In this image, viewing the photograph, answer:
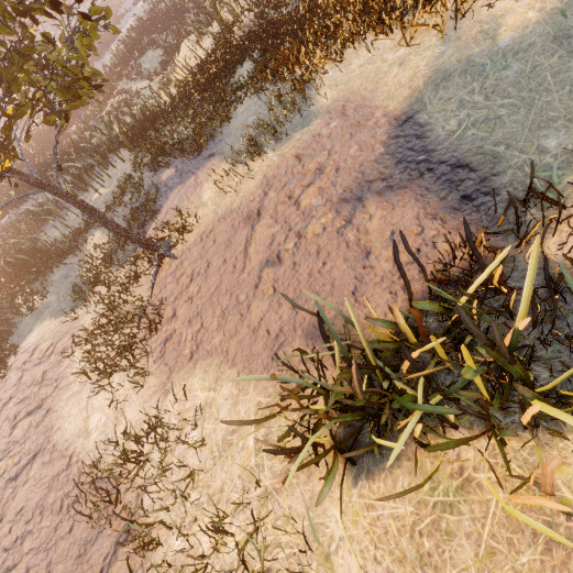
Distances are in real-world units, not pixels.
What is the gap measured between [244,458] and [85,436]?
3.53 meters

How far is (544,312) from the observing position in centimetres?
287

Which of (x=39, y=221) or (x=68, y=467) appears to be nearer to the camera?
(x=68, y=467)

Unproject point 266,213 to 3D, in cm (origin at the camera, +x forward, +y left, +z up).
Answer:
(620, 35, 128)

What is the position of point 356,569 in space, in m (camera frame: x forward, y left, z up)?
(2.99, -0.60, -2.42)

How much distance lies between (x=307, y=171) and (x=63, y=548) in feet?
21.9

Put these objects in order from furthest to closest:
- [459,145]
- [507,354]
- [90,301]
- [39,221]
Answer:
1. [39,221]
2. [90,301]
3. [459,145]
4. [507,354]

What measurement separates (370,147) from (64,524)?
281 inches

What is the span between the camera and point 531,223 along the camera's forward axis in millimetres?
3414

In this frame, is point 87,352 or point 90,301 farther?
point 90,301

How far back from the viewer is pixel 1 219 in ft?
62.5

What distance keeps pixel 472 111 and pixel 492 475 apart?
4.11 meters

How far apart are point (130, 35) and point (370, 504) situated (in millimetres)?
36211

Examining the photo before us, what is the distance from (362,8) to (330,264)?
5.89 meters

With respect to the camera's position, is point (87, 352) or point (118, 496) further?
point (87, 352)

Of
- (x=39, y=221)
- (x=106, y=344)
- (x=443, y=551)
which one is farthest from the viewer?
(x=39, y=221)

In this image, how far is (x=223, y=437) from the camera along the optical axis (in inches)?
178

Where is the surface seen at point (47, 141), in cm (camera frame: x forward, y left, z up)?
(2573, 1744, 1060)

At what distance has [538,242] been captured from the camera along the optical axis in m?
2.38

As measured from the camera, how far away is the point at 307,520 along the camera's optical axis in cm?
342

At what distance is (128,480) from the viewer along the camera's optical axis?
16.5 ft

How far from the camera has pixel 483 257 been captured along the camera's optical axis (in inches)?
139

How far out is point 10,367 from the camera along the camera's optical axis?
8.34m
